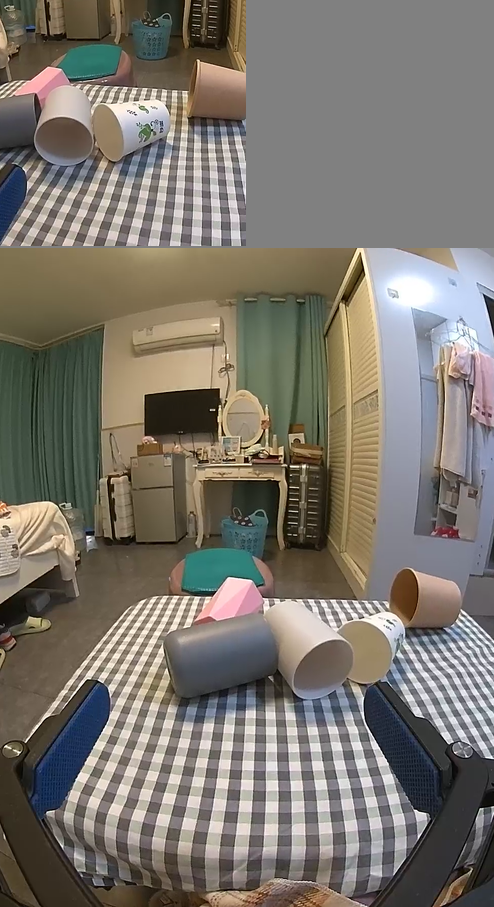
Query: What's the straight distance from the white cup at (65, 131) over to the spot at pixel (99, 238) in millimetres? Format: JSON
Result: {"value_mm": 128}
Query: Which is nearer in depth, the checked tablecloth at (160, 223) or the tan cup at (222, 90)? Format: JSON
Result: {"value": "checked tablecloth"}
Query: Order the spot at pixel (40, 64) and the pink faceted cup at (46, 79) by distance to the camera: which is closest? Format: JSON
Result: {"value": "pink faceted cup at (46, 79)"}
Query: Is the white cup at (65, 131) further back in the scene than the spot at pixel (227, 20)? Format: JSON
Result: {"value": false}
Query: If you measured straight from the spot at pixel (110, 229) to the pink faceted cup at (46, 79) with a ruler, what would you get in millimetres? Format: JSON
Result: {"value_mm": 278}
Query: If you measured straight from the checked tablecloth at (160, 223) to the tan cup at (222, 90) with a ruler, what would you get in millimetres? Format: JSON
Result: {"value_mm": 204}
Query: How much distance separates the camera from the grey cup at (3, 124) in millimetres? Format: JSON
Result: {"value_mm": 323}
Query: Is the spot at pixel (56, 32) or is the spot at pixel (182, 230) the farther one from the camera? Format: JSON
Result: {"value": "spot at pixel (56, 32)"}
